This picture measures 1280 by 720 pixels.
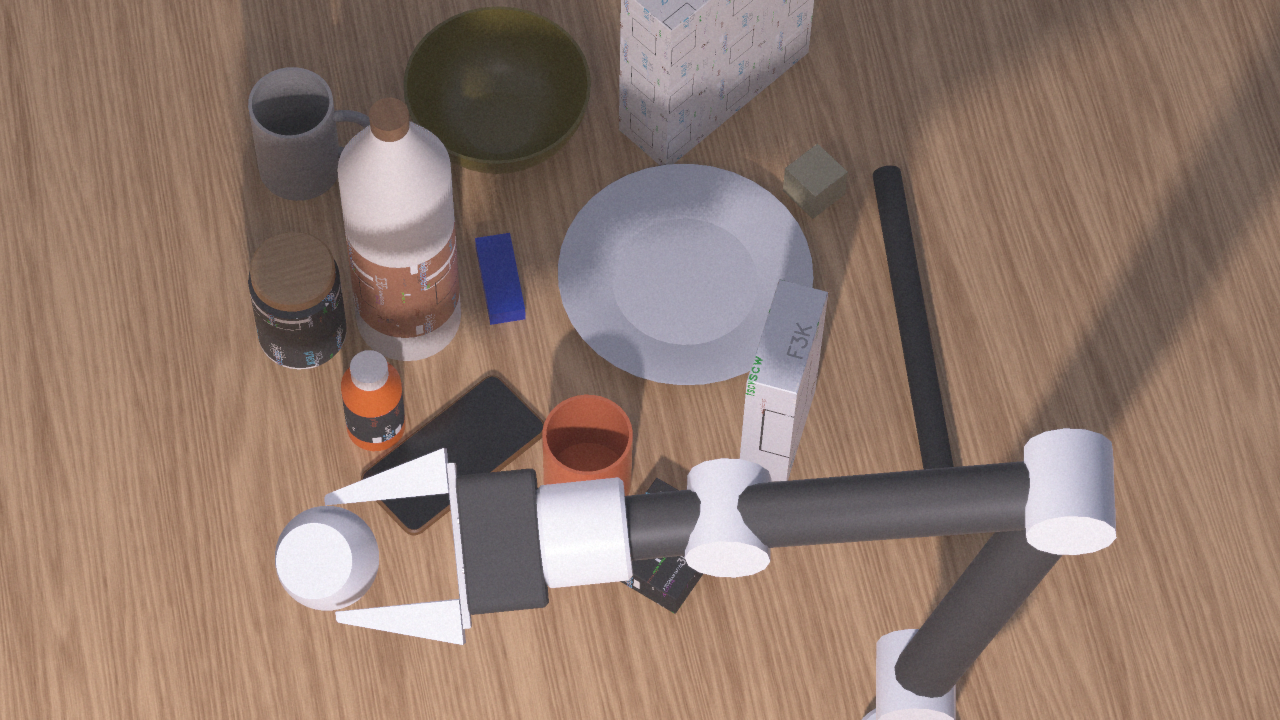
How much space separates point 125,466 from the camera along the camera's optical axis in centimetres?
265.6

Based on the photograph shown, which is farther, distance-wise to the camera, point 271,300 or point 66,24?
point 66,24

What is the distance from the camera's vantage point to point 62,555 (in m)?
2.617

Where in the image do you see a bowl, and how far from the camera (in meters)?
[498,88], 2.831 meters

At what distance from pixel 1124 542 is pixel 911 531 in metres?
0.526

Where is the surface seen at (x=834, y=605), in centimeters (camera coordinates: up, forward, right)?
(-19.7, 260.6, 15.6)

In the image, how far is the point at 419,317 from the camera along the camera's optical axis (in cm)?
264.5

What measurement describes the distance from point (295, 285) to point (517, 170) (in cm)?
24.3

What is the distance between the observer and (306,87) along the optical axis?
2.744 metres

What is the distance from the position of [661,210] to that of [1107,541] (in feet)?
2.517

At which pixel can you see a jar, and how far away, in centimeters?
[297,300], 260.4 centimeters

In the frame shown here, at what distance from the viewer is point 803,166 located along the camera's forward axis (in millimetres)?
2758

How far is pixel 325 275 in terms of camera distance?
2616 millimetres

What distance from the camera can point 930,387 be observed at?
2.673 meters

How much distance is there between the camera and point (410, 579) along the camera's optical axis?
2611 millimetres

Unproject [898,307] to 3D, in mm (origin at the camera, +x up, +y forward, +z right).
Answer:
(44, 2716, 216)

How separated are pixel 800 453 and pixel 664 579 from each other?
0.173 m

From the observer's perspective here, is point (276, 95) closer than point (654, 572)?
No
